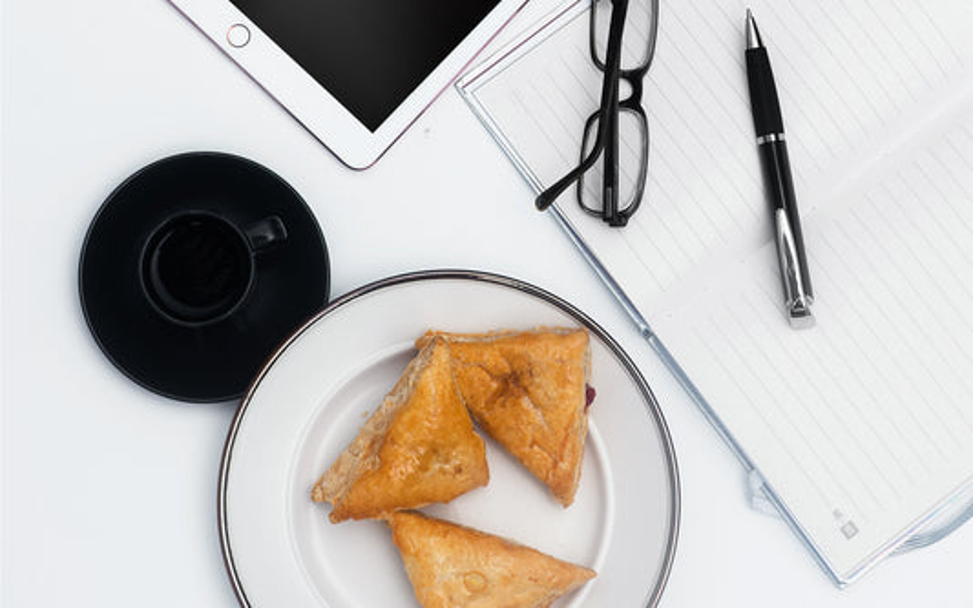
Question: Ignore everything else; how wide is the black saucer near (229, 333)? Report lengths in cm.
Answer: 10.7

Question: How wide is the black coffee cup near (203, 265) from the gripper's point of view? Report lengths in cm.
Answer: 6.5

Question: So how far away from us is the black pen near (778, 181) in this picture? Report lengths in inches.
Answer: 22.0

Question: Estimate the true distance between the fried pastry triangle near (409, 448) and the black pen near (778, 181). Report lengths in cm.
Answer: 20.1

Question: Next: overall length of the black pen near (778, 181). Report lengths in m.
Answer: 0.142

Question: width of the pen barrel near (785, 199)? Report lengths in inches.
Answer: 0.5

